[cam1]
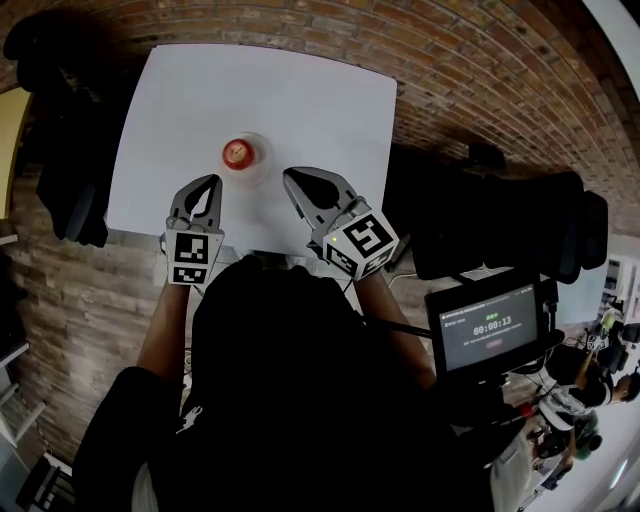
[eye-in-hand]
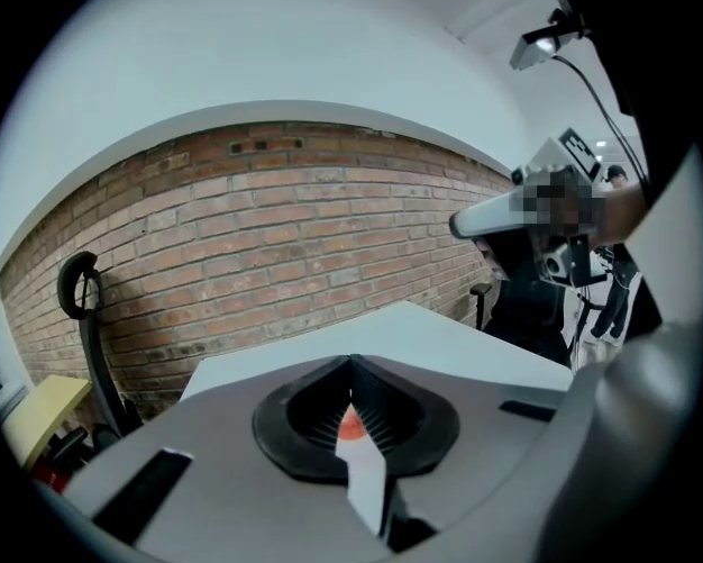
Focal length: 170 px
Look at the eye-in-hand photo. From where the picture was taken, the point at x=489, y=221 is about 0.104 m away.
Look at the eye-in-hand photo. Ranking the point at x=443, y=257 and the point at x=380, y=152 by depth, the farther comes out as the point at x=443, y=257.
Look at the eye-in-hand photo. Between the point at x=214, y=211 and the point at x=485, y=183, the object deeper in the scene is the point at x=485, y=183.
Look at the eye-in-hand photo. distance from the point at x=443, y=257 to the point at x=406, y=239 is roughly 0.250 m
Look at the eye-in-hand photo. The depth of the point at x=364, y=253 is 0.585 m.
